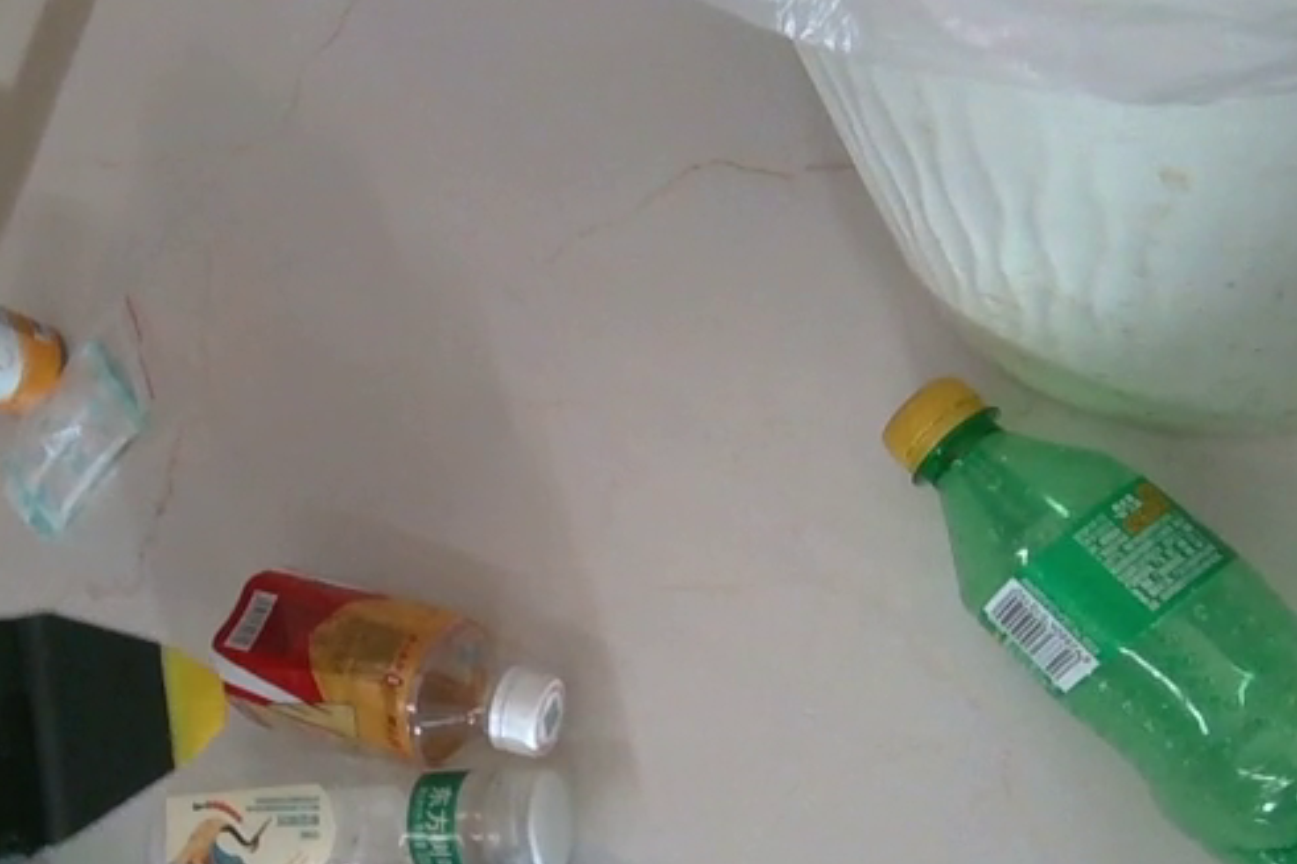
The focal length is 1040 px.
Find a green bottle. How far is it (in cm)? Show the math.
Position in the image: (1134, 614)
Opposite edges: (1062, 703), (1207, 531)
Apparent size = √((1207 − 1062)² + (703 − 531)²) = 225 px
True size ≈ 5.7 cm
Depth = focal length × true size / apparent size = 1040 × 5.7 / 225 = 26.3 cm
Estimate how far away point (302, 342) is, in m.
0.48
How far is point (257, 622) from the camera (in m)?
0.39
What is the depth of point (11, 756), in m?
0.26
